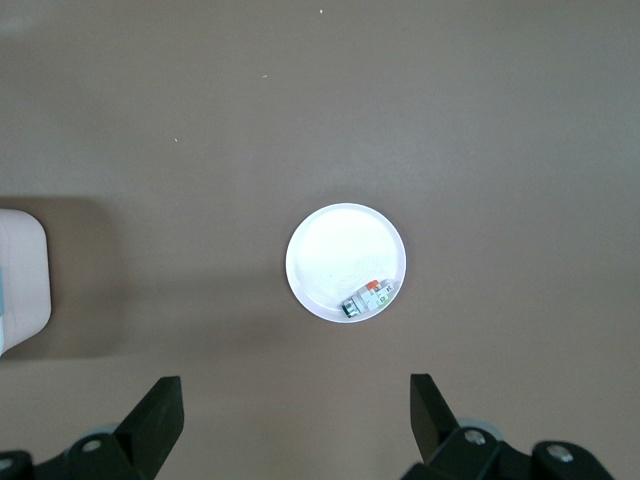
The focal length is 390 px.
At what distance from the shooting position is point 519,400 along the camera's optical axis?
0.634 metres

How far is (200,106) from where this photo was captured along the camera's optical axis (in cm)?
59.2

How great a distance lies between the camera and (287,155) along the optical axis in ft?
1.967

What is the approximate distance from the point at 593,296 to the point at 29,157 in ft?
3.022

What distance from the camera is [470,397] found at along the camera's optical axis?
0.632 meters

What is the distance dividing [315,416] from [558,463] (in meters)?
0.591

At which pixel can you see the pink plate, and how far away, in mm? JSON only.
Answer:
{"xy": [330, 251], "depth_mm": 609}

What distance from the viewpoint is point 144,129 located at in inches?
23.35

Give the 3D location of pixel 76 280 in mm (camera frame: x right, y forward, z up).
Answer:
(-389, 608, -62)

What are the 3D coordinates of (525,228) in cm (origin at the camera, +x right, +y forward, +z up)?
(32.4, 61.4, 2.1)

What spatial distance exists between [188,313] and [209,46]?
1.362 ft

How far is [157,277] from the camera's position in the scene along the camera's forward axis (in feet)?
2.001

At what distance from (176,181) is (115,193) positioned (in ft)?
0.320

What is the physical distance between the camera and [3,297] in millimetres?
468

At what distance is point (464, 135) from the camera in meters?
0.602
